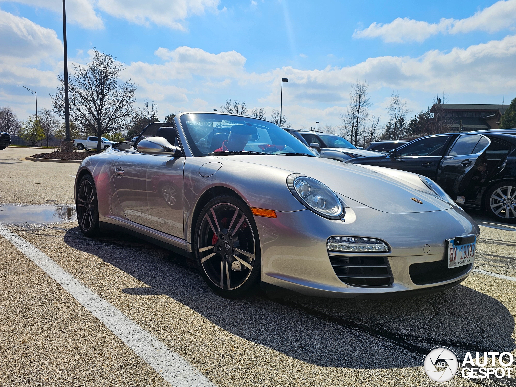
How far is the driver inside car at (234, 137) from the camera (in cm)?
357.4
